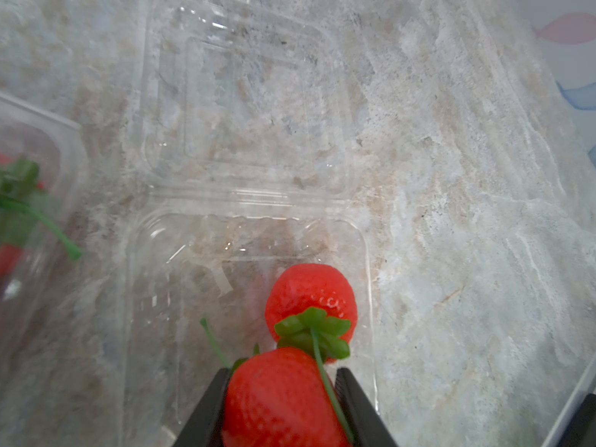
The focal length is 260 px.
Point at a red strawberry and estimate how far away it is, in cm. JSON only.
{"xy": [280, 420], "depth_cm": 6.9}
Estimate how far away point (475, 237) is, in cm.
19.1
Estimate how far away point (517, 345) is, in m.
0.192
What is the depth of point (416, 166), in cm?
18.1
